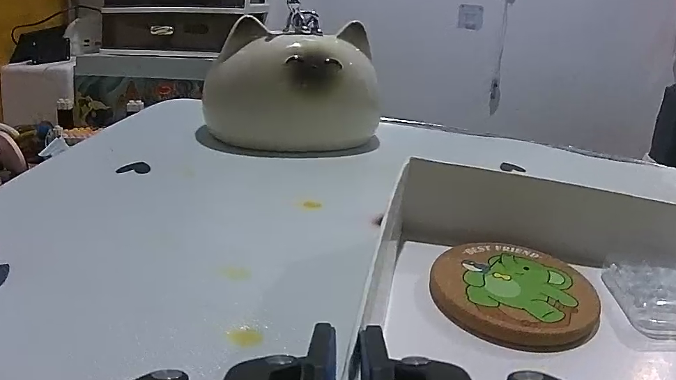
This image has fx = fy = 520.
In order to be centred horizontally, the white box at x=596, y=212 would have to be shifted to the left.
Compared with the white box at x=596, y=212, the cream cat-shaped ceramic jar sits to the left in the photo.
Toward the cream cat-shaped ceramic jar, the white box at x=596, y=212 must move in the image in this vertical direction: up.
